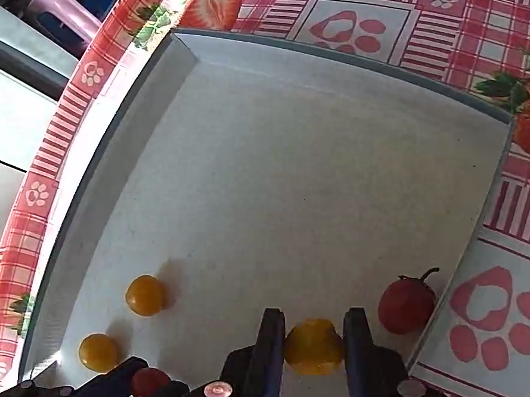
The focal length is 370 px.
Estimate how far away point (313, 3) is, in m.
0.211
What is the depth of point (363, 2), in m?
0.198
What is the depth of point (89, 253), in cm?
21.7
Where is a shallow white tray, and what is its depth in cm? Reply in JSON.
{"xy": [321, 58], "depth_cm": 16.2}
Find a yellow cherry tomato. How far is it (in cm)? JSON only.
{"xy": [313, 348], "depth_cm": 12.0}
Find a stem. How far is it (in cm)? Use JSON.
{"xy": [428, 273], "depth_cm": 15.2}
